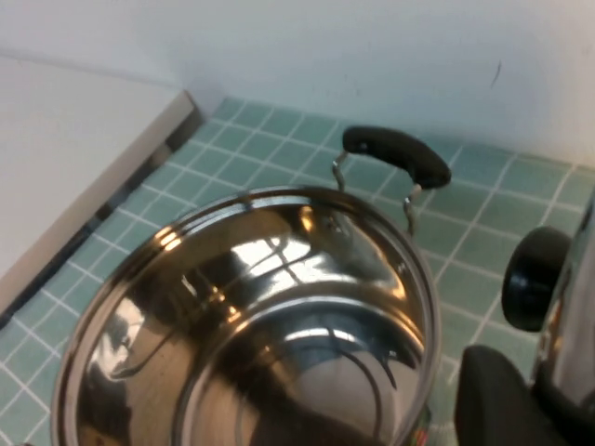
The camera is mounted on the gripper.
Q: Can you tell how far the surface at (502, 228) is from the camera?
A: about 51.4 cm
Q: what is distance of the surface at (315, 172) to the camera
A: about 63.6 cm
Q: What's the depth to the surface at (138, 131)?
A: about 80.7 cm
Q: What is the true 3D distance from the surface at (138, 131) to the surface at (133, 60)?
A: about 12.3 cm
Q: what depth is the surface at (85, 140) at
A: about 83.2 cm
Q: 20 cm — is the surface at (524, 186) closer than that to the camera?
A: no
